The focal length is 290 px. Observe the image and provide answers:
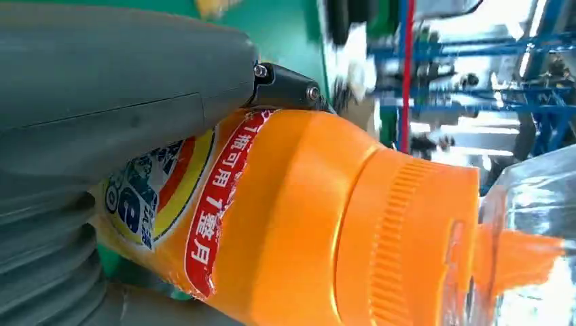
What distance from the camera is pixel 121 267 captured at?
11.98 inches

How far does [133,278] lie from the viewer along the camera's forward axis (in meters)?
0.319

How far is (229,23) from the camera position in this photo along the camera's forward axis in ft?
1.380

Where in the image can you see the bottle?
(305,224)
